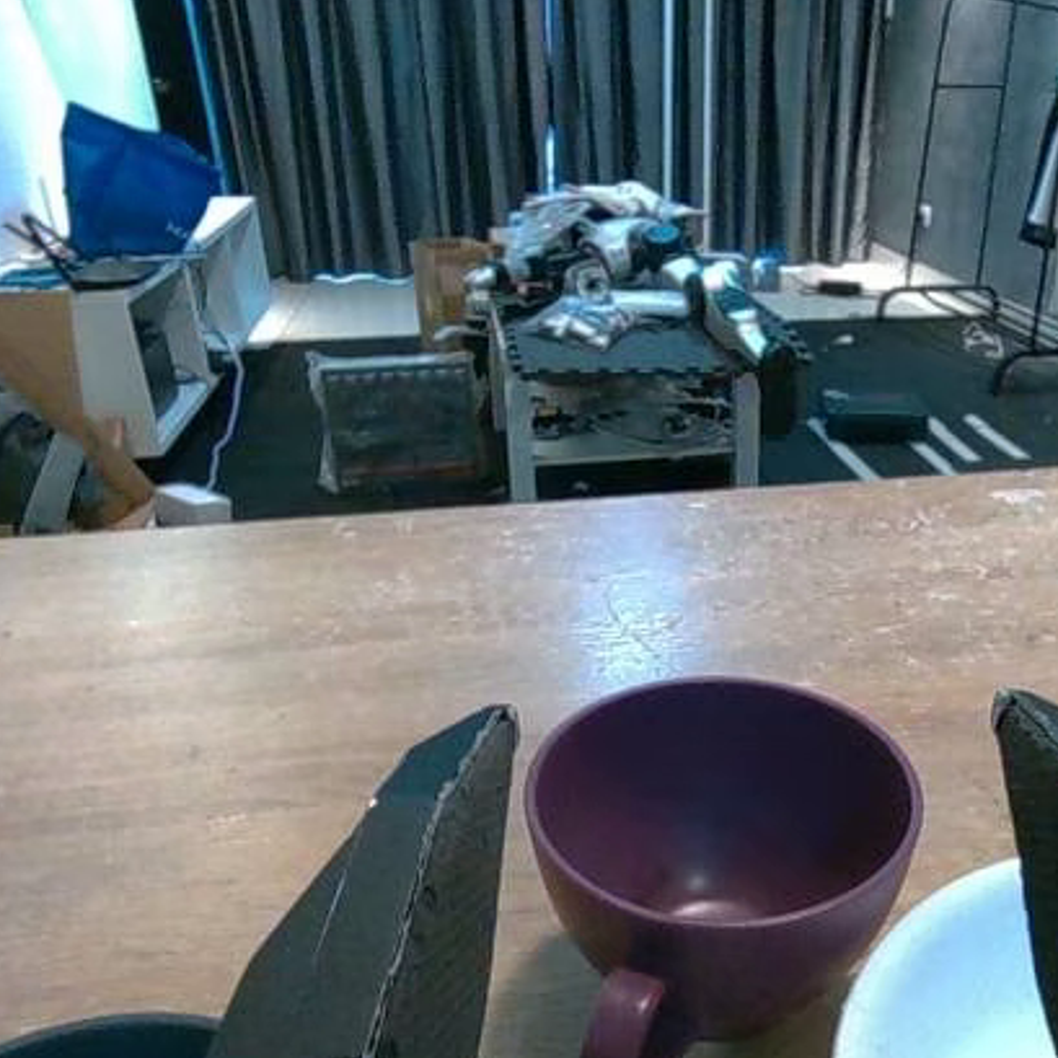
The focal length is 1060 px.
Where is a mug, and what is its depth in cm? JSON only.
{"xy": [720, 847], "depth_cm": 30.9}
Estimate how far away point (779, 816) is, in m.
0.306
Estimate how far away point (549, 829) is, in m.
0.279
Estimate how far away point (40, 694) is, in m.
0.420
